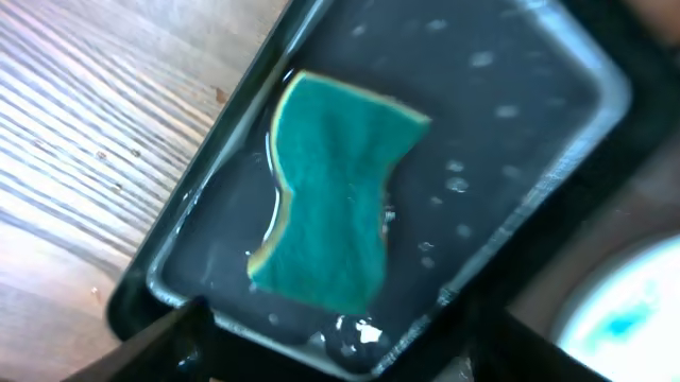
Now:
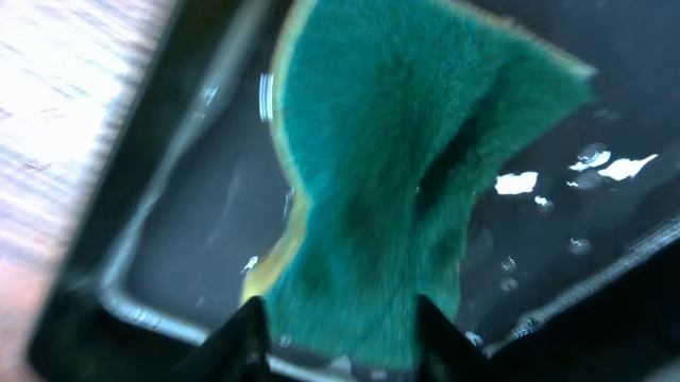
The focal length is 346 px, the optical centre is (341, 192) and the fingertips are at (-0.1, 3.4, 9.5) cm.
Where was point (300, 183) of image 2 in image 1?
[285, 182]
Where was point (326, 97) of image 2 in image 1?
[300, 134]
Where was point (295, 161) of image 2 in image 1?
[284, 168]
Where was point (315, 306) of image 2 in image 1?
[295, 264]
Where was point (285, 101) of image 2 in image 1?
[279, 137]
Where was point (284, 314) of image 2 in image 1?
[276, 276]
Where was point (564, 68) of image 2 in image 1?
[408, 117]
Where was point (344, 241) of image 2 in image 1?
[311, 214]
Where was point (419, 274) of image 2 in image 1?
[357, 238]
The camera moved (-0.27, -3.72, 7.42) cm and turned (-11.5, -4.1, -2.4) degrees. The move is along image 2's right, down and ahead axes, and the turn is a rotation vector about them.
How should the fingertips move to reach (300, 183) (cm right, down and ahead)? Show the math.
Match in image 1: (285, 182)
Lens distortion: small
Corrected for the turn = (285, 182) rotated by (11.5, 4.1, 2.4) degrees = (311, 110)
Disparity in y = 110 - 183 = -73 px
Pixels from centre = 110 - 192 = -82 px
Depth = (focal length · move down - pixels from centre · move ahead) / disparity = (346 · (-3.72) - (-82) · 7.42) / (-73) = (-1287.12 - (-608.44)) / (-73) = -678.68 / (-73) = 9.3 cm
Right of the camera = (x - centre x) · depth / focal length = (300 - 341) · 9.3 / 346 = -1.1 cm
Down from the camera = (y - centre y) · depth / focal length = (183 - 192) · 9.3 / 346 = -0.2 cm
Offset = (right, down, depth) - fingertips = (-1.1, -0.2, 9.3) - (-0.1, 3.4, 9.5) = (-1.0, -3.6, -0.2) cm
Is that point where the fingertips would close? no
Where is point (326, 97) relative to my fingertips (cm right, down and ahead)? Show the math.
Match in image 1: (300, 134)
Lens distortion: small
Corrected for the turn = (300, 134) rotated by (11.5, 4.1, 2.4) degrees = (327, 58)
Disparity in y = 58 - 97 = -39 px
Pixels from centre = 58 - 192 = -134 px
Depth = (focal length · move down - pixels from centre · move ahead) / disparity = (346 · (-3.72) - (-134) · 7.42) / (-39) = (-1287.12 - (-994.28)) / (-39) = -292.84 / (-39) = 7.5 cm
Right of the camera = (x - centre x) · depth / focal length = (326 - 341) · 7.5 / 346 = -0.3 cm
Down from the camera = (y - centre y) · depth / focal length = (97 - 192) · 7.5 / 346 = -2.1 cm
Offset = (right, down, depth) - fingertips = (-0.3, -2.1, 7.5) - (-0.1, 3.4, 9.5) = (-0.2, -5.5, -2.0) cm
Is that point where the fingertips would close? no
